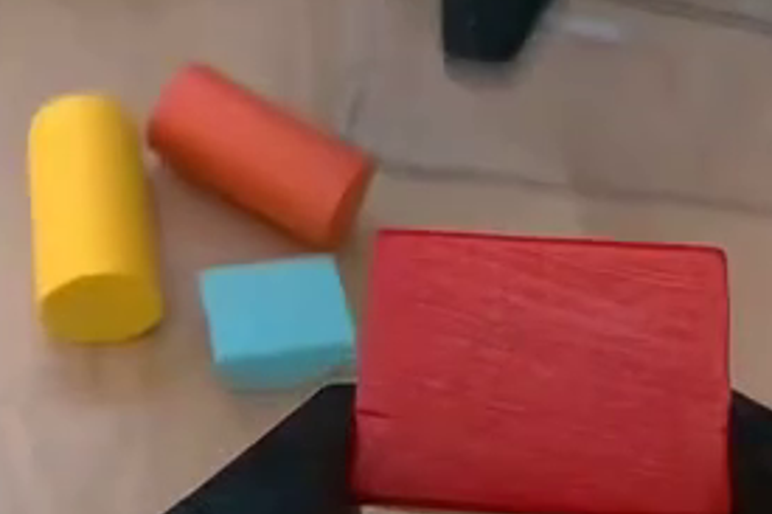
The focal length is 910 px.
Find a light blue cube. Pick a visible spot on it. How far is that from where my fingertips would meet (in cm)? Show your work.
Where the fingertips would meet: at (527, 443), depth ≈ 11.0 cm
Light blue cube: at (276, 301), depth ≈ 23.3 cm
Ahead = object depth - fingertip depth = 23.3 - 11.0 = 12.3 cm
Right of the fingertips ≈ -5.3 cm
Down from the fingertips ≈ -1.4 cm
Total distance = sqrt(ahead^2 + right^2 + down^2) = sqrt(12.3^2 + (-5.3)^2 + (-1.4)^2) = 13.5 cm
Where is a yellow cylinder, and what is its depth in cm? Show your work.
Pixel: (88, 181)
Opposite edges: (73, 97), (104, 342)
Apparent span = sqrt((104 - 73)^2 + (342 - 97)^2) = 247 px
Real span ≈ 6.6 cm
Depth = focal length * real span / apparent span = 910 * 6.6 / 247 = 24.3 cm
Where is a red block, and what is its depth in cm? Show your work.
Pixel: (543, 344)
Opposite edges: (361, 365), (728, 389)
Apparent span = sqrt((728 - 361)^2 + (389 - 365)^2) = 368 px
Real span ≈ 3.7 cm
Depth = focal length * real span / apparent span = 910 * 3.7 / 368 = 9.1 cm
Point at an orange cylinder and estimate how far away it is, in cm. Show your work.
Pixel: (240, 147)
Opposite edges: (161, 101), (355, 210)
Apparent span = sqrt((355 - 161)^2 + (210 - 101)^2) = 223 px
Real span ≈ 6.2 cm
Depth = focal length * real span / apparent span = 910 * 6.2 / 223 = 25.3 cm
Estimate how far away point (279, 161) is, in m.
0.253
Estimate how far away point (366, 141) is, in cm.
30.4
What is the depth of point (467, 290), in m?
0.095
